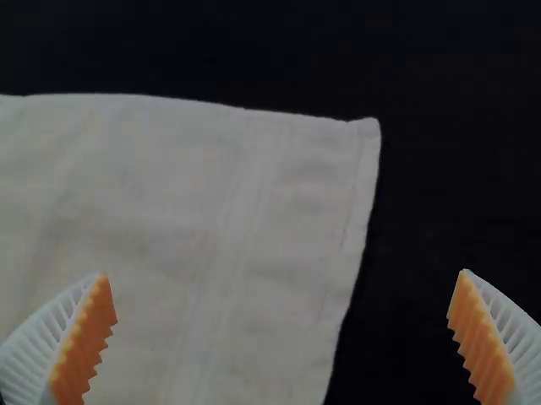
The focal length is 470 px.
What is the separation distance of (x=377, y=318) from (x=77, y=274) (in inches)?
7.59

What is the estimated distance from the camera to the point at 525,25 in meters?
0.368

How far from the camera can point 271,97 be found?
0.347 m

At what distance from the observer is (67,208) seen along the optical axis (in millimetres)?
311

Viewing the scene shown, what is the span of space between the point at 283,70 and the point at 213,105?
0.065 meters

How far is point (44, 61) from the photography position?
1.402 feet

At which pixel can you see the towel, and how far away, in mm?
[186,228], 293 mm

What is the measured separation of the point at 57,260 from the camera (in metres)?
0.289

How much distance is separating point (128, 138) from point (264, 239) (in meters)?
0.143

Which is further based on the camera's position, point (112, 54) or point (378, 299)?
point (112, 54)

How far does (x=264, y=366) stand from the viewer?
0.241 meters

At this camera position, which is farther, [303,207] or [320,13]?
[320,13]

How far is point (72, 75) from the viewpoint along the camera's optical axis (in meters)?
0.404

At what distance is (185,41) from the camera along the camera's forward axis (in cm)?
40.1

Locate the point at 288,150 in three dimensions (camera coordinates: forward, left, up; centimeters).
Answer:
(31.5, -0.8, 4.2)

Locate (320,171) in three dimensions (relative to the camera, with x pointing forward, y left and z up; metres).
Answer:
(0.302, -0.028, 0.027)

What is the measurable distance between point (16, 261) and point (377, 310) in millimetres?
251
